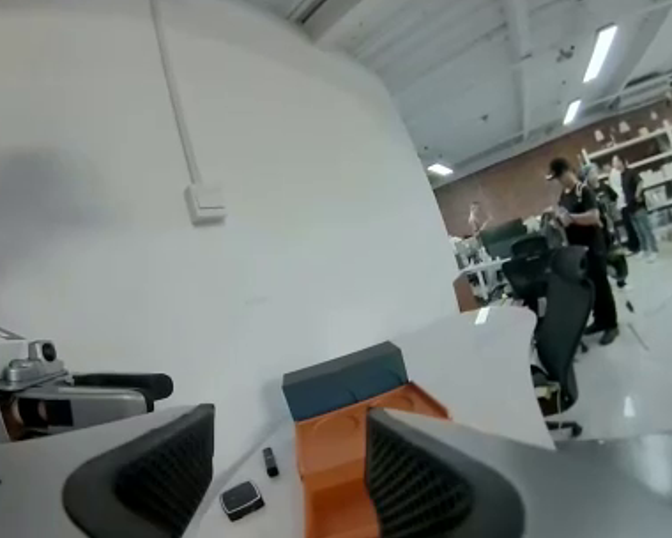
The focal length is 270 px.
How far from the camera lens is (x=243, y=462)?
50.2 cm

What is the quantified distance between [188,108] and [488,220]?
204.37 inches

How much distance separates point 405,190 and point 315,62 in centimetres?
91.7

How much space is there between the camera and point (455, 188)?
16.671 feet

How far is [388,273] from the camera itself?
1.21 m

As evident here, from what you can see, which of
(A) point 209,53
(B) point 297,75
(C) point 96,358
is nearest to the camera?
(C) point 96,358

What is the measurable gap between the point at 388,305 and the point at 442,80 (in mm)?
2616

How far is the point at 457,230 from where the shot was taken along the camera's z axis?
4958 mm

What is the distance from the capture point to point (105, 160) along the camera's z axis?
17.02 inches

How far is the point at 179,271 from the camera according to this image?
516 mm

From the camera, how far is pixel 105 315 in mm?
378

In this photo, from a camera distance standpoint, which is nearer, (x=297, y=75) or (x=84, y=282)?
(x=84, y=282)

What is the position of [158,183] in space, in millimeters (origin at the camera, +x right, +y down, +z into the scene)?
(-403, -207, 521)

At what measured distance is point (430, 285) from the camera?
1565 mm

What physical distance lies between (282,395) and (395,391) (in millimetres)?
304

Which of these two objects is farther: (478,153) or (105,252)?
(478,153)

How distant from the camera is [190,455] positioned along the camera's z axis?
6.7 centimetres

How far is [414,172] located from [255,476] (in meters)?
2.01

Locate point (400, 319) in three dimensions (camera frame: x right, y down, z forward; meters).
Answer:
(0.293, 0.224, 1.197)

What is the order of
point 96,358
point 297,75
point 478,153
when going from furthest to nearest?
1. point 478,153
2. point 297,75
3. point 96,358

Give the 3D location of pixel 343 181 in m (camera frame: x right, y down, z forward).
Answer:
(0.040, -0.375, 1.132)

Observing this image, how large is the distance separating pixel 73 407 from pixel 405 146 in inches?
89.11

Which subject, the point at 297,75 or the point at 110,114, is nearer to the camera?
the point at 110,114
